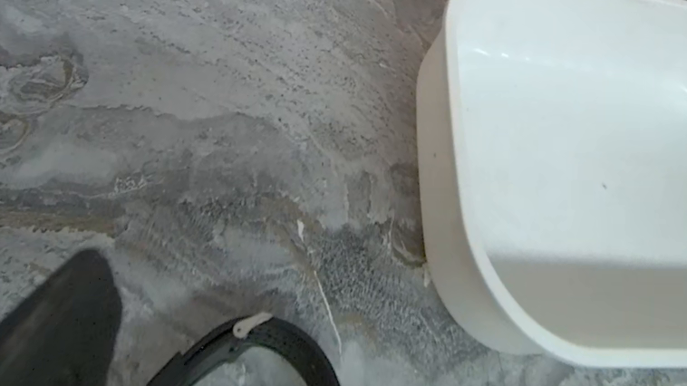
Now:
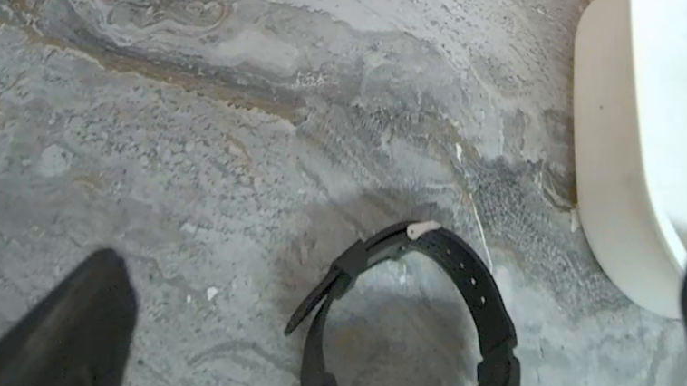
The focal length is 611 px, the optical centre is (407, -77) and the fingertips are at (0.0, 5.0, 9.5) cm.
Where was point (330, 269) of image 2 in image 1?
out of view
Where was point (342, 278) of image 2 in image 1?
out of view
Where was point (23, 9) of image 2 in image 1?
out of view
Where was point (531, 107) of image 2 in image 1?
[377, 165]
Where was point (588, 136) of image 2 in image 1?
[428, 186]
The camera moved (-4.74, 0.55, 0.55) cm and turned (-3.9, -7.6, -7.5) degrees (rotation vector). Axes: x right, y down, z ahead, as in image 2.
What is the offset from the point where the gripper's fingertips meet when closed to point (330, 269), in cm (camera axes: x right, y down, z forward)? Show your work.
In image 1: out of view, so can't triangulate
Estimated depth: about 21.0 cm
Right of the camera: about -2.6 cm
Down from the camera: about 11.1 cm
From the fingertips = (right, down, depth) - fingertips = (-2.6, 11.1, 21.0) - (0.0, 5.0, 9.5) = (-2.6, 6.1, 11.5) cm
If I closed now, would that point be between the fingertips? no
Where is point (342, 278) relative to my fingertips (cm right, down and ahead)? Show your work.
In image 1: out of view, so can't triangulate
Estimated depth: about 20.9 cm
Right of the camera: about -2.2 cm
Down from the camera: about 11.4 cm
From the fingertips = (right, down, depth) - fingertips = (-2.2, 11.4, 20.9) - (0.0, 5.0, 9.5) = (-2.2, 6.4, 11.4) cm
If I closed now, would that point be between the fingertips? no
